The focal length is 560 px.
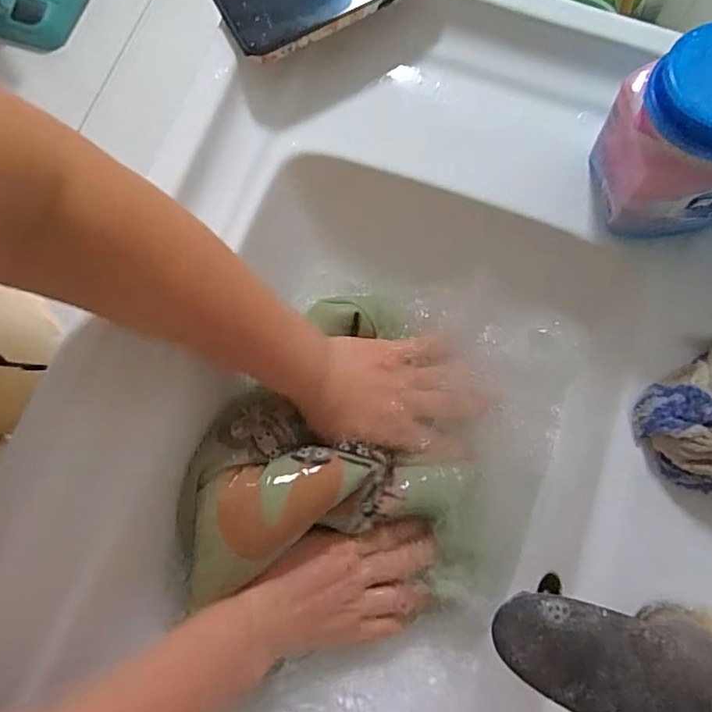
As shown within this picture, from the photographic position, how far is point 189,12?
1498 millimetres

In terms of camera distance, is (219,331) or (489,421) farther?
(489,421)

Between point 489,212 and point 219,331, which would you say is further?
point 489,212

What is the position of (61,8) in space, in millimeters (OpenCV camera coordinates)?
(-754, -890, 1394)

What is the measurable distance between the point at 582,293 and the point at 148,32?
5.126ft

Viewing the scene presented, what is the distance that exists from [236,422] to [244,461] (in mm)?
28

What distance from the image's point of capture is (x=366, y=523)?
42.6 centimetres

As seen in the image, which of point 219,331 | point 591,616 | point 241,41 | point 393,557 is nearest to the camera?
point 591,616

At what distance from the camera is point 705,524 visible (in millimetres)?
351

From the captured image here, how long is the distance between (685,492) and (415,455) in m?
0.184

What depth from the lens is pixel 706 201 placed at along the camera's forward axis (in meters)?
0.317

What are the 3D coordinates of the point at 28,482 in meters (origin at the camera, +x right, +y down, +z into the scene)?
(-0.202, 0.077, 0.360)

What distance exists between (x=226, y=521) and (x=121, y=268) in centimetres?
19.7

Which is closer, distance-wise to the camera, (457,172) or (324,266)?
(457,172)

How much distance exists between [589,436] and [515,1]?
0.336 metres

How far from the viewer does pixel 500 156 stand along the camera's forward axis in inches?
16.45

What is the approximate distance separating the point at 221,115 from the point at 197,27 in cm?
137.9

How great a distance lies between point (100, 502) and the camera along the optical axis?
0.378m

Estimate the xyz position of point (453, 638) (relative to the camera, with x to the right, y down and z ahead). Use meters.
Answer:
(0.077, 0.219, 0.450)

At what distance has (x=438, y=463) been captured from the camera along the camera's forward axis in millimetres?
438

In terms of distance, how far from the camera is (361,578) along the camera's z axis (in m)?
0.434

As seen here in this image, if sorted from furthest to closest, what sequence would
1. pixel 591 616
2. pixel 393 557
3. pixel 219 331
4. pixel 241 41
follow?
pixel 393 557, pixel 241 41, pixel 219 331, pixel 591 616

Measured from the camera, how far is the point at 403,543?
0.441m
